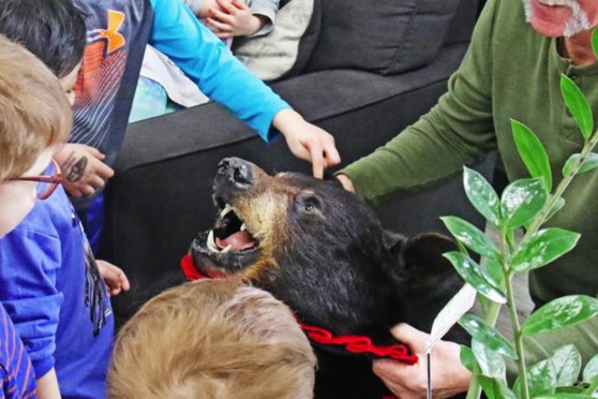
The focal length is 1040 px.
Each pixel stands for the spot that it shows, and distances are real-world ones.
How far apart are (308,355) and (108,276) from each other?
91 centimetres

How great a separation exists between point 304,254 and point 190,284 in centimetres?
61

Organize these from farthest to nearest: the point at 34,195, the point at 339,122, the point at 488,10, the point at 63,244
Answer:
the point at 339,122 > the point at 488,10 > the point at 63,244 > the point at 34,195

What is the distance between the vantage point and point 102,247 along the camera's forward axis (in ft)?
6.51

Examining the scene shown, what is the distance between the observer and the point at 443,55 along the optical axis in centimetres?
233

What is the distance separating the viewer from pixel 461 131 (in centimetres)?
186

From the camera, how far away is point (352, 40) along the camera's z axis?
2.28 m

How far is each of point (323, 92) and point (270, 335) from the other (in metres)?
1.24

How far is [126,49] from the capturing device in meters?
1.88

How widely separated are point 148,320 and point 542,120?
2.94 ft

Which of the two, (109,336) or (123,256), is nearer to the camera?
(109,336)

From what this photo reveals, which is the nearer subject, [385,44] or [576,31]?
[576,31]

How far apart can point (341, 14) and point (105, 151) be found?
68cm

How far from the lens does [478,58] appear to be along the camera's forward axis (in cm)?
180

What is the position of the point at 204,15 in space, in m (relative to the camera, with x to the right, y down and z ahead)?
(-0.21, -0.41, 2.31)

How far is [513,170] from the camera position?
178cm

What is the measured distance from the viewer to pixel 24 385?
1227 millimetres

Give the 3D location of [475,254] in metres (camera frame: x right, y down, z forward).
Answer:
(0.40, 0.12, 2.38)

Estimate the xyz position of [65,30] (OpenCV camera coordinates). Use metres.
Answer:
(-0.36, -0.26, 1.59)

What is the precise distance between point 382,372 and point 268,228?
0.30 meters

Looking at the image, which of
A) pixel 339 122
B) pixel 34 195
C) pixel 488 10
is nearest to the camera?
pixel 34 195

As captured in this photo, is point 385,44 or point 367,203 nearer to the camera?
point 367,203

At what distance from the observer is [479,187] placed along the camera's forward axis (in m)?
0.95
